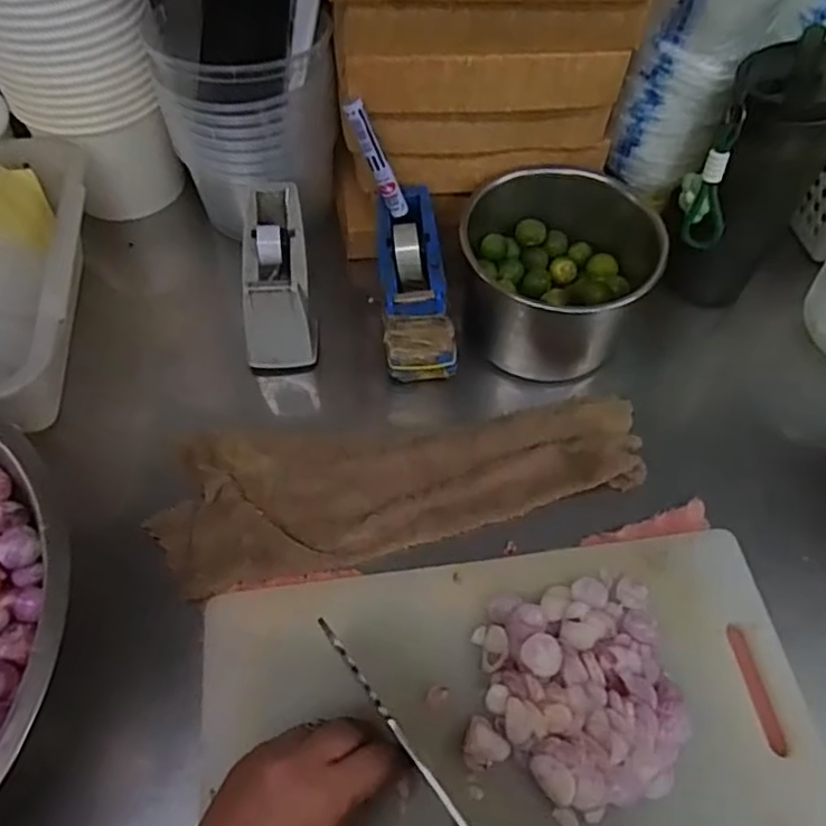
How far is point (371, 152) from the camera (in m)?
0.52
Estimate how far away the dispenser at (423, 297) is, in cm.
56.2
